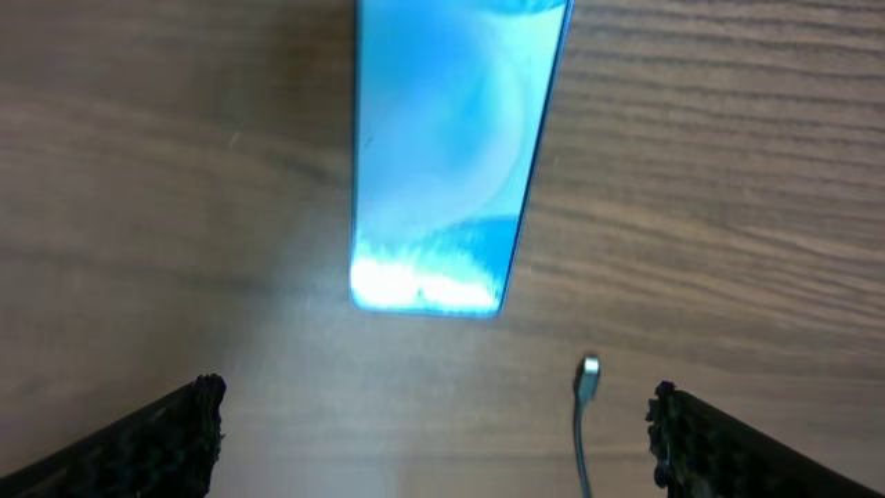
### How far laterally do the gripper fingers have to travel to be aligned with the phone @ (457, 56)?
0.5 cm right

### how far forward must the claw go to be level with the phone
10.7 cm

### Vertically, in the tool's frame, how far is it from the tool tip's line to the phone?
6.4 cm up

